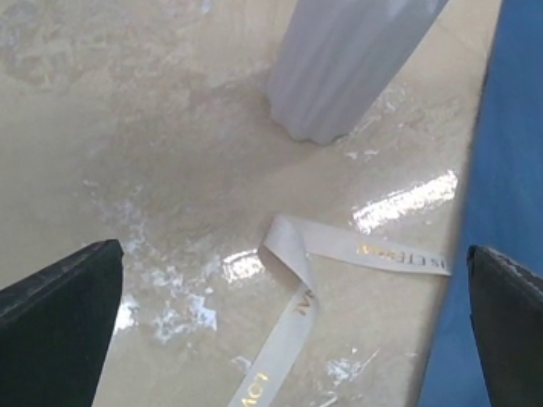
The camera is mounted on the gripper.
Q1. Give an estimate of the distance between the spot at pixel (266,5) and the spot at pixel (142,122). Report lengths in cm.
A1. Around 15.3 centimetres.

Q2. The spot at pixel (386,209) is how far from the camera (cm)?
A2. That's 48.4 centimetres.

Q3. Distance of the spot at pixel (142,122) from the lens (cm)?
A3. 47.0 centimetres from the camera.

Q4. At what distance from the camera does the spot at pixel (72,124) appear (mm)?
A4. 461 millimetres from the camera.

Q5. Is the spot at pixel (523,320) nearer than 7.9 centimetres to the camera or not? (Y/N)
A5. N.

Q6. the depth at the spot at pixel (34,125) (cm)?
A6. Depth: 45.7 centimetres.

